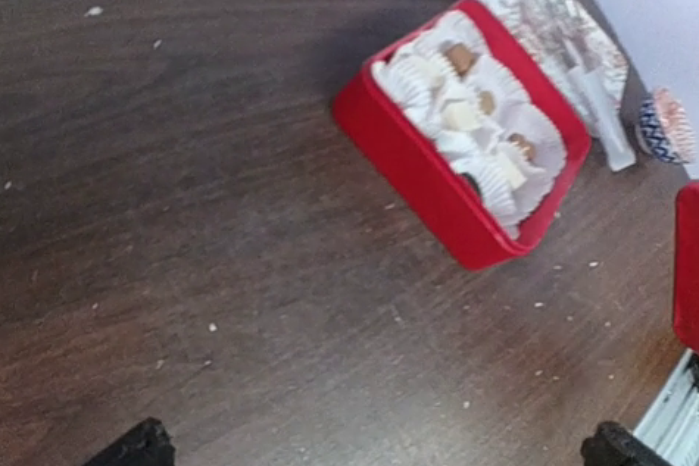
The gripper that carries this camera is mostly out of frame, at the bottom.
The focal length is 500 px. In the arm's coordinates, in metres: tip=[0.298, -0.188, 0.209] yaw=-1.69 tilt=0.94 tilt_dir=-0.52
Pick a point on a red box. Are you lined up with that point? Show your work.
Red box: at (406, 156)
Where the gripper would land if lowered straight down: (211, 415)
Offset right in the image ≈ 0.111 m
Offset up in the image ≈ 0.181 m
Image right, in the arm's axes = (cos(yaw), sin(yaw)) = (cos(-1.69), sin(-1.69)) = (-0.119, -0.993)
Image up, in the arm's axes = (-sin(yaw), cos(yaw)) = (0.993, -0.119)
Move = offset right × image right + offset up × image up = 0.111 × (-0.119, -0.993) + 0.181 × (0.993, -0.119) = (0.167, -0.132) m
New position = tip + move = (0.298, -0.188) + (0.167, -0.132) = (0.465, -0.320) m
Distance to move = √(0.167² + (-0.132)²) = 0.213 m
Lined up (within 0.02 m)? 0.213 ≥ 0.02, so no
